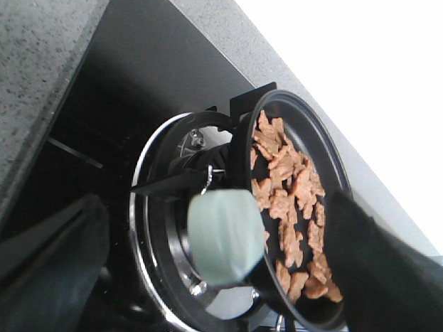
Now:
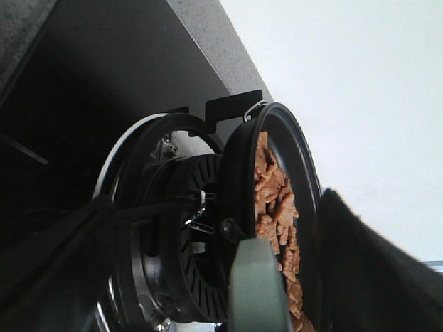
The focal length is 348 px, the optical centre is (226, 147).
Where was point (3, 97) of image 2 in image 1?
[59, 109]
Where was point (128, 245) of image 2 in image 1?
[162, 218]
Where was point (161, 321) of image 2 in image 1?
[198, 284]
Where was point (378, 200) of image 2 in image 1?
[441, 184]
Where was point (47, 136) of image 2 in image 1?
[94, 136]
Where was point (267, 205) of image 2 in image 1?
[283, 181]
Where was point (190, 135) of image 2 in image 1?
[218, 130]
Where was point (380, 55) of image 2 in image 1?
[407, 34]
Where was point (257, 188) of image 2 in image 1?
[270, 167]
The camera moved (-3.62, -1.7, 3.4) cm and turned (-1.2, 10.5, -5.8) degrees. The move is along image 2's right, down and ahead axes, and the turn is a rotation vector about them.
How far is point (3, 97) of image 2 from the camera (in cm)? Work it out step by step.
Match in image 1: (59, 109)
Lens distortion: small
Without the rotation = (59, 109) rotated by (1.2, -10.5, 5.8) degrees = (-23, 75)
Shift in x = -23 - 3 = -26 px
Pixels from centre = -23 - 226 = -249 px
Depth = (focal length * move right - pixels from centre * move ahead) / shift = (348 * (-3.62) - (-249) * 3.4) / (-26) = (-1259.76 - (-846.6)) / (-26) = -413.16 / (-26) = 15.9 cm
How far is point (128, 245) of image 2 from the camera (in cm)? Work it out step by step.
Match in image 1: (162, 218)
Lens distortion: small
Without the rotation = (162, 218) rotated by (1.2, -10.5, 5.8) degrees = (86, 204)
Shift in x = 86 - 128 = -42 px
Pixels from centre = 86 - 226 = -140 px
Depth = (focal length * move right - pixels from centre * move ahead) / shift = (348 * (-3.62) - (-140) * 3.4) / (-42) = (-1259.76 - (-476)) / (-42) = -783.76 / (-42) = 18.7 cm
